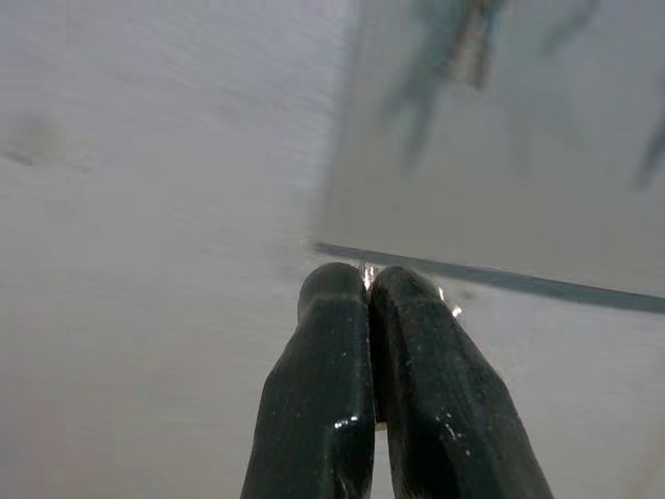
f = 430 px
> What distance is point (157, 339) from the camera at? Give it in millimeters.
237 mm
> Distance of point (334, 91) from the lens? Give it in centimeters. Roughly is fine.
19 cm
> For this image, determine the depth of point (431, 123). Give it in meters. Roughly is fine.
0.20 m
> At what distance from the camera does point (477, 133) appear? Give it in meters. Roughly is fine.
0.20 m
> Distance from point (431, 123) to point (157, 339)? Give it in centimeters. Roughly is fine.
19 cm
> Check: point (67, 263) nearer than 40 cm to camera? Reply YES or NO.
YES
